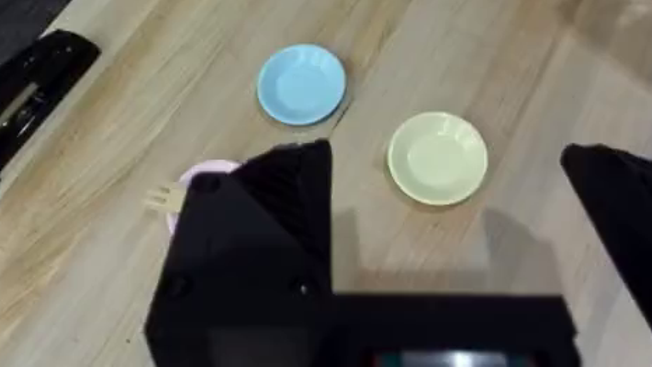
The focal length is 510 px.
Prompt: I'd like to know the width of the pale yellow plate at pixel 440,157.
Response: It's about 81 mm across.

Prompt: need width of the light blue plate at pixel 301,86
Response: Just about 80 mm.

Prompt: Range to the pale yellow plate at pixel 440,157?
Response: I'd estimate 420 mm.

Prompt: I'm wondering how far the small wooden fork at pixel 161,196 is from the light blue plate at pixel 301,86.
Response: approx 154 mm

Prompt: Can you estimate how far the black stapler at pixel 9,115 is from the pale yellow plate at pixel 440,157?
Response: Roughly 380 mm in a straight line.

